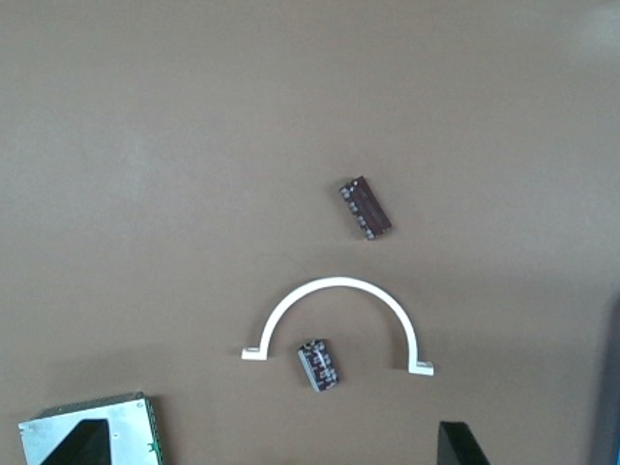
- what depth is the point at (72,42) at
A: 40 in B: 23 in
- B
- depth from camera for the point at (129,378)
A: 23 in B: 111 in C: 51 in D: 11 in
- A
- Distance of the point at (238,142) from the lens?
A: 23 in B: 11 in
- A
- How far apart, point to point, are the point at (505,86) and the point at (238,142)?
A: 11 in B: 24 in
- A
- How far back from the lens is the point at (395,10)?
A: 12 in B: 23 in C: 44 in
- B
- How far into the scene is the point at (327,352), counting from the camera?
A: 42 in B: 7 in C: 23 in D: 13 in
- C
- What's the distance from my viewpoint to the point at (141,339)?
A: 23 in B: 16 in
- A
